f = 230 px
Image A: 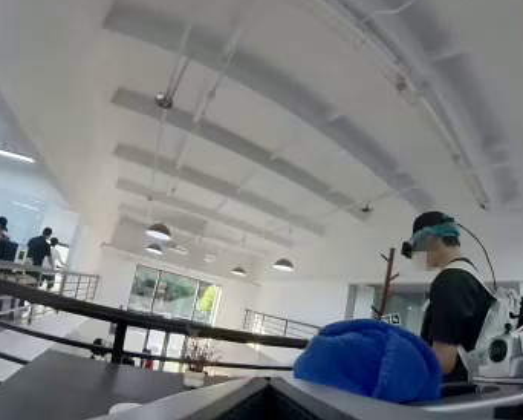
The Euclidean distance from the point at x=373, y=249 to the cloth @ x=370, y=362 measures 540 centimetres.
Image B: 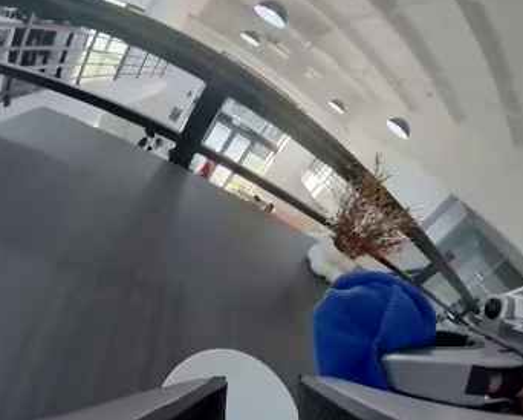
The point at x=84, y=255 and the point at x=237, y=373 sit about 21 centimetres from each other.
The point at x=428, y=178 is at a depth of 422 centimetres.
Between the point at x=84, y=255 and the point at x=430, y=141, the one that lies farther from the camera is the point at x=430, y=141.
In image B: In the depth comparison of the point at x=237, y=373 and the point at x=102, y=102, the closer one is the point at x=237, y=373.
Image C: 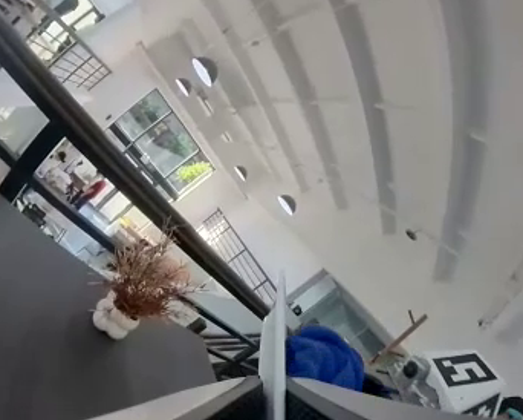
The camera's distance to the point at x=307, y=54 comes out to 348 centimetres.
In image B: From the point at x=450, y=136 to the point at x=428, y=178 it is 95 centimetres.
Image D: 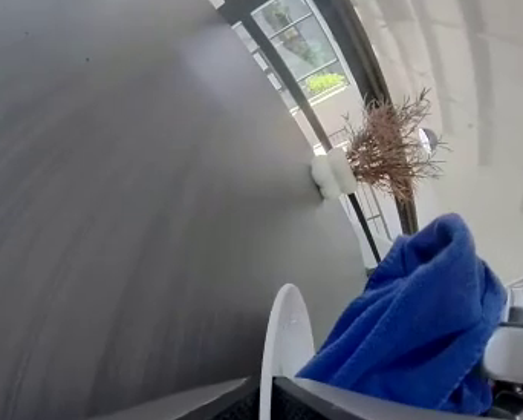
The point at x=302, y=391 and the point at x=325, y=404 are 1 centimetre apart.
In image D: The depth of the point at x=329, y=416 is 5 centimetres.
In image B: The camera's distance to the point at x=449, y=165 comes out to 393 centimetres.
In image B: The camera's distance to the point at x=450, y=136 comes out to 393 centimetres.
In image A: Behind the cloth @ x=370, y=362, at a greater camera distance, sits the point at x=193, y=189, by 515 centimetres.
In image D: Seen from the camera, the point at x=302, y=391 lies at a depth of 7 centimetres.
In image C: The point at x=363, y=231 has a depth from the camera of 484 centimetres.
